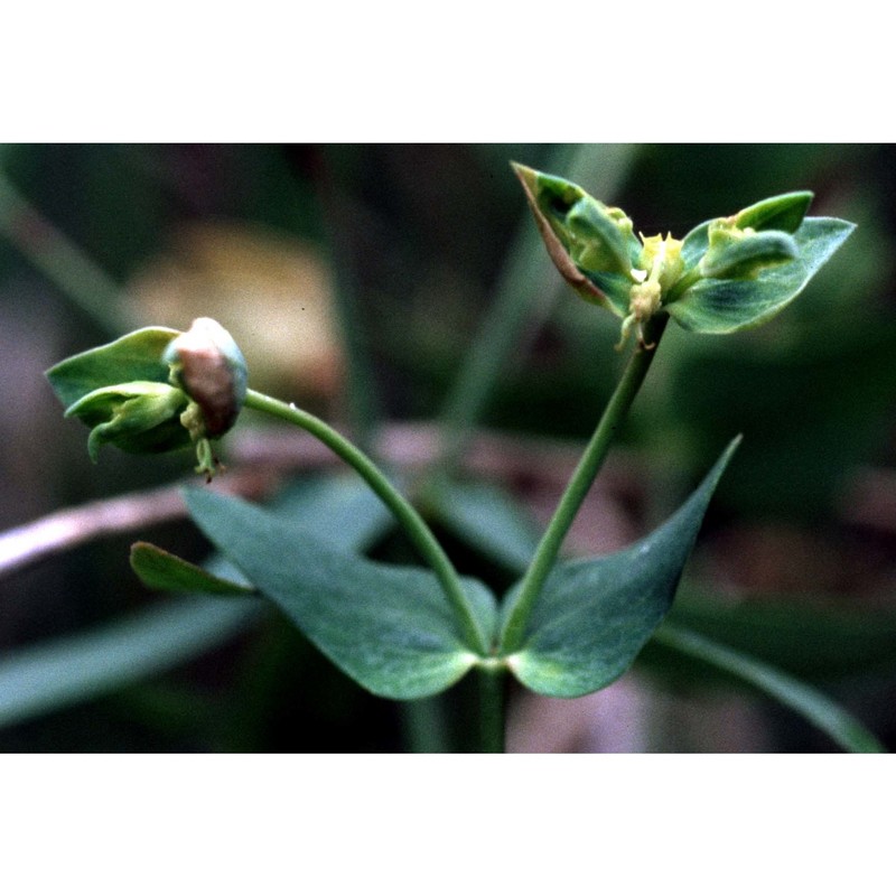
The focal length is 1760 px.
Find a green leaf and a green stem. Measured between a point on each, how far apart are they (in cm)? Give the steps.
Green leaf: at (348, 599), depth ≈ 8.8 cm
Green stem: at (581, 486), depth ≈ 7.9 cm
Difference across the image ≈ 1.2 cm
Depth difference = 8.8 − 7.9 = 0.9 cm
Distance = √(difference across the image² + depth difference²) = √(1.2² + 0.9²) = 1.5 cm
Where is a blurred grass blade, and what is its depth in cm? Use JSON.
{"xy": [776, 688], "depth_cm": 9.5}
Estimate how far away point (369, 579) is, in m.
0.09
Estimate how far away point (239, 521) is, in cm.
8.9
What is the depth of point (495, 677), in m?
0.09
